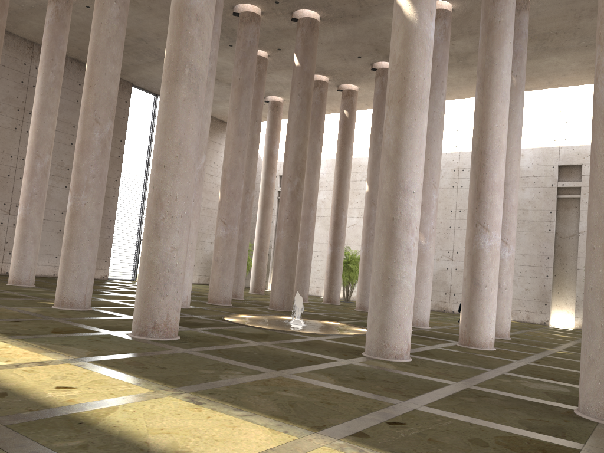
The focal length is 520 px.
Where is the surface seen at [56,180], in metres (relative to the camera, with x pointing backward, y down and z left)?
(-24.66, -2.15, 11.58)

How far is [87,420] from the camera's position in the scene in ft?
14.1

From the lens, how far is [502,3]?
1265 cm

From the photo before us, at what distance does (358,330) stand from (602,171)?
8.44 m

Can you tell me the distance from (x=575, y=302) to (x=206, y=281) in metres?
20.5

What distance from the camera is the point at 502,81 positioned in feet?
41.0

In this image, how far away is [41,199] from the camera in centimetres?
1801

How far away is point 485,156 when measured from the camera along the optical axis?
12374 millimetres

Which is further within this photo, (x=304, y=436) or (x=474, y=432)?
(x=474, y=432)

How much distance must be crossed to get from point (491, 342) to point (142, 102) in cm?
2314

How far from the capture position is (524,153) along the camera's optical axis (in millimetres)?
25083

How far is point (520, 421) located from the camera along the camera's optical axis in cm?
565

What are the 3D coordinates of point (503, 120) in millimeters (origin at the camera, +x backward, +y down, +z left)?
(-12448, -2534, -4794)

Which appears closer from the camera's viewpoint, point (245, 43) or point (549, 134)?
point (245, 43)

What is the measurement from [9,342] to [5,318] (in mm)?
2765

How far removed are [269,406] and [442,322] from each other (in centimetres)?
1497

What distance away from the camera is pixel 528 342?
48.5 feet

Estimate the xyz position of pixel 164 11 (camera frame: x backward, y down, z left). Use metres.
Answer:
(-19.48, -8.01, 5.11)

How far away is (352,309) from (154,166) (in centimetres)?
1437

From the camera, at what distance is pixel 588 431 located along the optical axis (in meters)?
5.50

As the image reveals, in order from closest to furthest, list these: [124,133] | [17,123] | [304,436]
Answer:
[304,436], [17,123], [124,133]

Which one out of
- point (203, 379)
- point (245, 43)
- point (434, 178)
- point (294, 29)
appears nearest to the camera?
point (203, 379)

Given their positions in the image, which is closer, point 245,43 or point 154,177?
point 154,177
